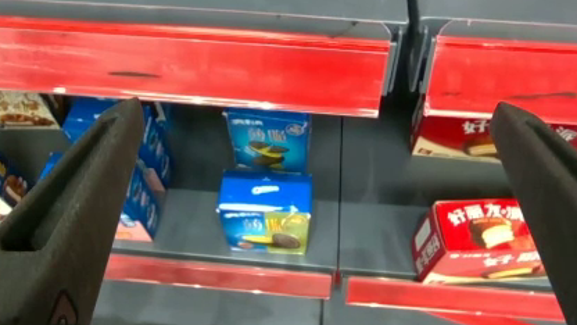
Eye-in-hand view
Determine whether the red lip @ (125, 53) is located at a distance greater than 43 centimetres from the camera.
No.
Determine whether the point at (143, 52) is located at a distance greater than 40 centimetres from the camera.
No.
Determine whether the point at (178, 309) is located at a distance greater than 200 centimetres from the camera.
No.
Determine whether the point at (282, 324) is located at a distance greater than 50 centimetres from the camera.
Yes.
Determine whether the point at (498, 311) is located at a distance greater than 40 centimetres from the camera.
Yes.
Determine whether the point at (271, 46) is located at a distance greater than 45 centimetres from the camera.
No.
